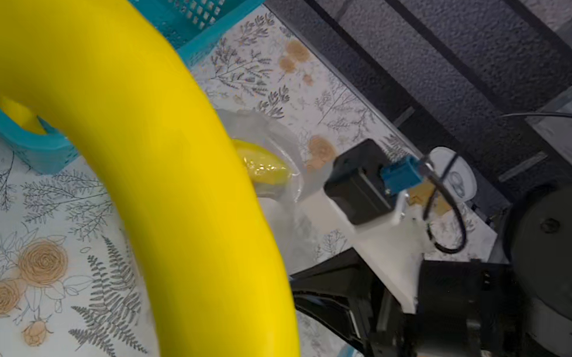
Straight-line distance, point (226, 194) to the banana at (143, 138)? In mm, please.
about 16 mm
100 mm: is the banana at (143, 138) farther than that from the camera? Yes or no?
no
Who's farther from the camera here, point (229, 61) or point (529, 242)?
point (229, 61)
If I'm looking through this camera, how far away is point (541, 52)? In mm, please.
about 576 mm
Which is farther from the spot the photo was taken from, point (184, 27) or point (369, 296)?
point (184, 27)
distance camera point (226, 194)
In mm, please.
about 65 mm
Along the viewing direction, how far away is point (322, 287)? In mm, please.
about 284 mm
